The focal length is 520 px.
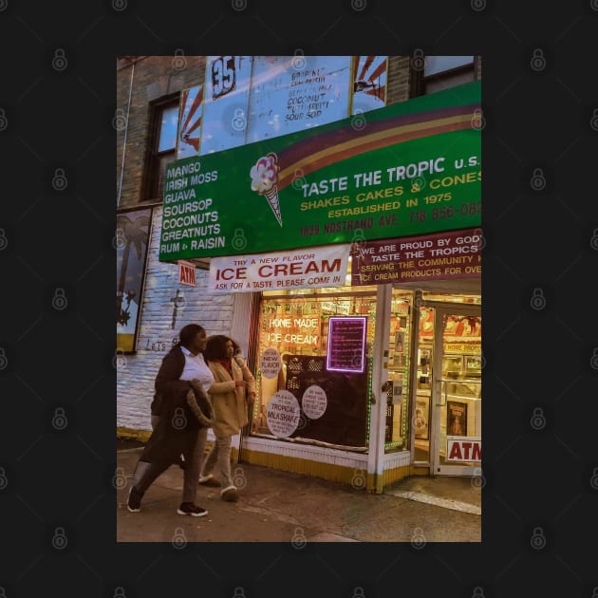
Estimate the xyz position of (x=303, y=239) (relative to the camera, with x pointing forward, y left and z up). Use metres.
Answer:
(6.34, -0.05, 0.73)

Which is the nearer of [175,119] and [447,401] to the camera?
[447,401]

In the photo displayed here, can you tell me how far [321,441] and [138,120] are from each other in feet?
23.6

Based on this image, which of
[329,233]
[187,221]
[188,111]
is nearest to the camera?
[329,233]

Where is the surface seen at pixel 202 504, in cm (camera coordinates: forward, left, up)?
(571, 106, -227)

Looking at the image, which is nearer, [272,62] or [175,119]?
[272,62]

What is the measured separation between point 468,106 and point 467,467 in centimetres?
453

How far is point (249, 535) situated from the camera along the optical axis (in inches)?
191

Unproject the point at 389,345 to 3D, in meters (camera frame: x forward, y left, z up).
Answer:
(6.66, -1.17, -0.60)

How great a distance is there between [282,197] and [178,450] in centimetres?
331

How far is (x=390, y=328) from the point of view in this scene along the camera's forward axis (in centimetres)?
674

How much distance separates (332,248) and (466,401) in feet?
9.44

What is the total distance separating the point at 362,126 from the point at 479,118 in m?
1.41

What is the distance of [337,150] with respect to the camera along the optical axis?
6.25m

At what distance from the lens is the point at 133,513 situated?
17.3 ft

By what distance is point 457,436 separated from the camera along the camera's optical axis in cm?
694

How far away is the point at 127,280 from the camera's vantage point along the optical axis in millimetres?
9609

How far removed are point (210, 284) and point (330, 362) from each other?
1974 mm

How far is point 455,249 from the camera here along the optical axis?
5.24 m

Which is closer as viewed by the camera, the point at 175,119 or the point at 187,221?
the point at 187,221

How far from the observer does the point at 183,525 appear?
5.04 meters

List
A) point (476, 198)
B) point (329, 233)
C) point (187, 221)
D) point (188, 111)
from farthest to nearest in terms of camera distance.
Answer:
1. point (188, 111)
2. point (187, 221)
3. point (329, 233)
4. point (476, 198)

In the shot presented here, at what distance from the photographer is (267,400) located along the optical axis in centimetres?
746
